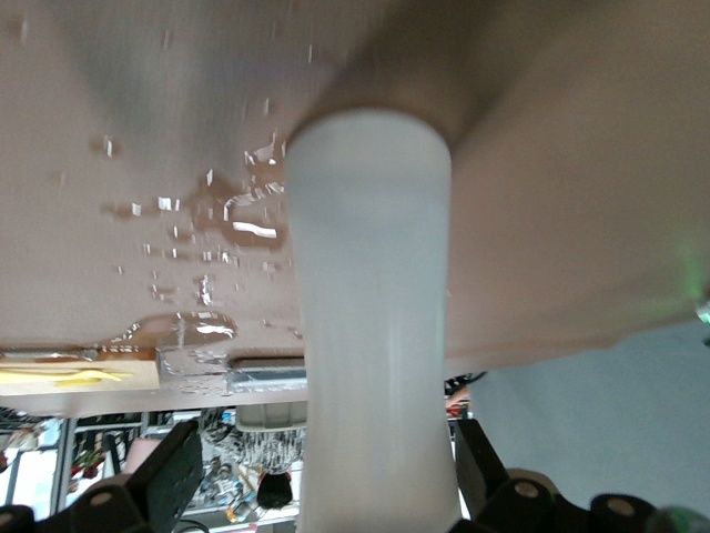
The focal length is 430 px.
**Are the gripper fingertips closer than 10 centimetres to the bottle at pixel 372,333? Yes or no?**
yes

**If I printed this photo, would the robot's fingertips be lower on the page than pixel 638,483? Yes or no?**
no

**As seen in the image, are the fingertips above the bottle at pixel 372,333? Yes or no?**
no

